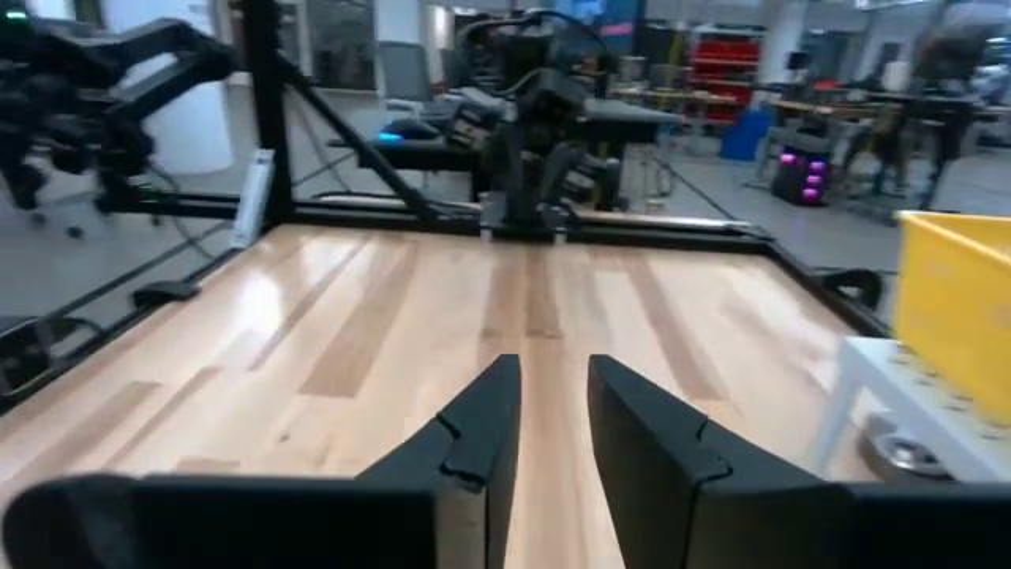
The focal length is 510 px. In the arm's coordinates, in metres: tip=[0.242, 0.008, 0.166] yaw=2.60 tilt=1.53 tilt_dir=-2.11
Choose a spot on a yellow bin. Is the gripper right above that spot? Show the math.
Yellow bin: pixel (953, 307)
Where the gripper would land: below the image
Offset right in the image ≈ 0.170 m
Offset up in the image ≈ 0.090 m
Image right, in the arm's axes = (cos(yaw), sin(yaw)) = (cos(2.60), sin(2.60)) = (-0.857, 0.516)
Image up, in the arm's axes = (-sin(yaw), cos(yaw)) = (-0.516, -0.857)
Move = offset right × image right + offset up × image up = 0.170 × (-0.857, 0.516) + 0.090 × (-0.516, -0.857) = (-0.192, 0.011) m
New position = tip + move = (0.242, 0.008) + (-0.192, 0.011) = (0.050, 0.019) m
Length of the move = √((-0.192)² + 0.011²) = 0.192 m
Lined up (within 0.02 m)? 0.192 ≥ 0.02, so no
